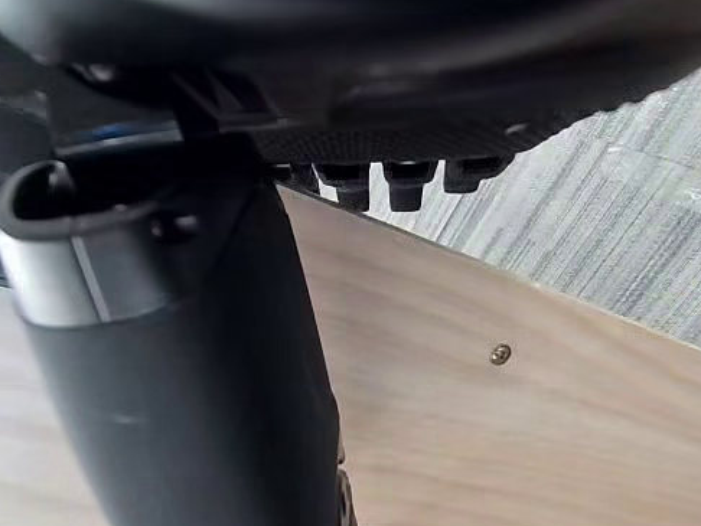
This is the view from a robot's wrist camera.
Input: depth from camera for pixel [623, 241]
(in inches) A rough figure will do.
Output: 34 in or so.
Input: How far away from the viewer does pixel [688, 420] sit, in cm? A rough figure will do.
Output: Depth: 21 cm.
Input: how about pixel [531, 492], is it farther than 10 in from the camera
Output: no
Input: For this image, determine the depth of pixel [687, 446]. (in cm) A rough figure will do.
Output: 21 cm from the camera.
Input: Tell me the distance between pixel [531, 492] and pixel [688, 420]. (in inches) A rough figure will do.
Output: About 4 in, straight-line.
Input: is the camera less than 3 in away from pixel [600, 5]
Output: yes
